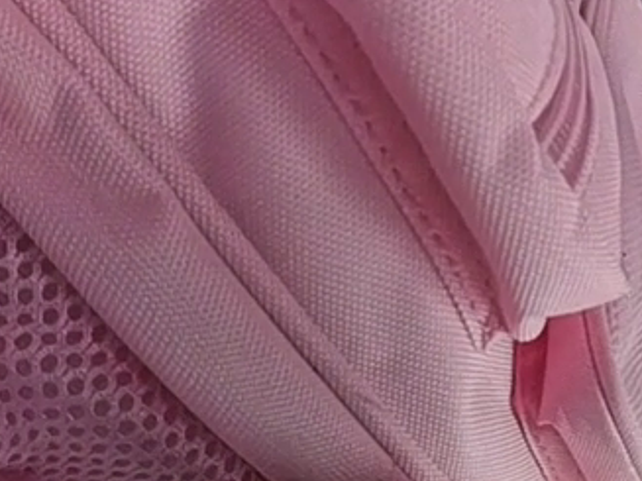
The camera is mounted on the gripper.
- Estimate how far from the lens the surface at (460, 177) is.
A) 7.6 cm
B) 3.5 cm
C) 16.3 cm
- A
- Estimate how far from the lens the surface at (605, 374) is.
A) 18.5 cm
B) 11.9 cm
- B
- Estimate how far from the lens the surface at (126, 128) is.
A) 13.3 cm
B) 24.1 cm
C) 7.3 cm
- C
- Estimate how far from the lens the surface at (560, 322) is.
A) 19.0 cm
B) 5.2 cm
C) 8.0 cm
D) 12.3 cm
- D
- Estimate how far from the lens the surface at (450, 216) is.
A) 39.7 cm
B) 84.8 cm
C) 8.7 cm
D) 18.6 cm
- C
